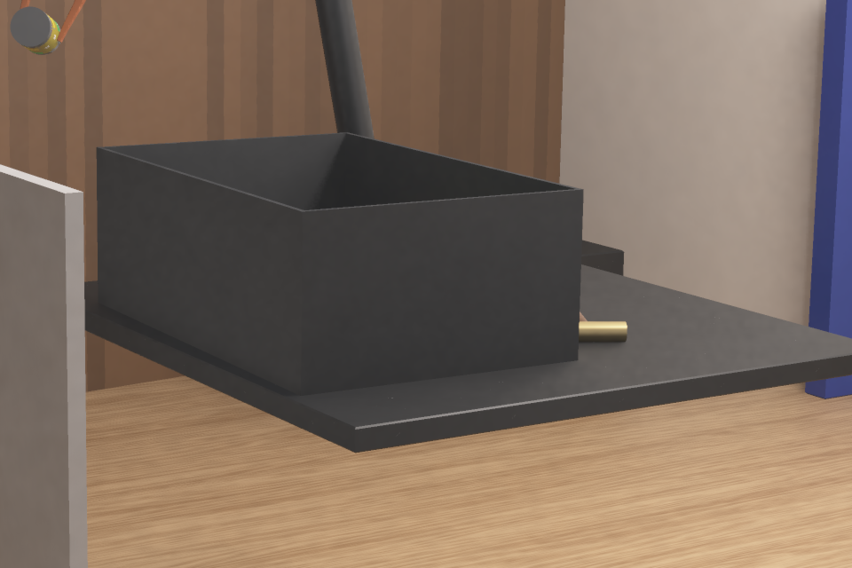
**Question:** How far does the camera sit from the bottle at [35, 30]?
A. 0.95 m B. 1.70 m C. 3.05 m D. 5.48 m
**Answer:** C

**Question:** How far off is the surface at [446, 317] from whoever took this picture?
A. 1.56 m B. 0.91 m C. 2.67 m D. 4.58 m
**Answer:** C

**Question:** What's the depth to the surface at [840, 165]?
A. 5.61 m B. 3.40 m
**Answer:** A

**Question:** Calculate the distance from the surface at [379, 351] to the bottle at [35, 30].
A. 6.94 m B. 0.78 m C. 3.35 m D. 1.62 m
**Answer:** B

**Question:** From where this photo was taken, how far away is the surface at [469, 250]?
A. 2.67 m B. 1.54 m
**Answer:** A

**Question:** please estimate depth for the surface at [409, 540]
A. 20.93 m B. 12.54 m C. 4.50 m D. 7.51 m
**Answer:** C

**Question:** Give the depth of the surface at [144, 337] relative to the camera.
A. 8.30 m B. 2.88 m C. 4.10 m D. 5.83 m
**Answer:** B

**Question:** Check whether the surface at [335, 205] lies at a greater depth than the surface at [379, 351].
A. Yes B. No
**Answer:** A

